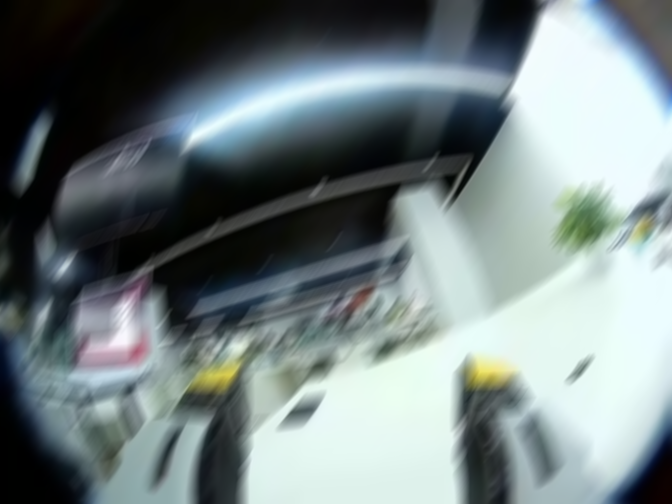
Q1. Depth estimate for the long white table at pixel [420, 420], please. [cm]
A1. 28

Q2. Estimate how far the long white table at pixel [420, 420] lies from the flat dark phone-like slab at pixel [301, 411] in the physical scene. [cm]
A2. 34

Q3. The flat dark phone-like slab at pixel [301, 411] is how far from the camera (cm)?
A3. 48

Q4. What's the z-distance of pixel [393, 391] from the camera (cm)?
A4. 47

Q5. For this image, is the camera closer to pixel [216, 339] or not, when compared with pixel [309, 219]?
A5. no

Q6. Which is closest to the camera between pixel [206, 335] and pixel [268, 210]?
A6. pixel [268, 210]

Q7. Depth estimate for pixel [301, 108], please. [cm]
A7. 143

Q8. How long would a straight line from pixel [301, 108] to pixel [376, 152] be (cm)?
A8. 94

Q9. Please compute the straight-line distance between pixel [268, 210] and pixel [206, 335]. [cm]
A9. 357

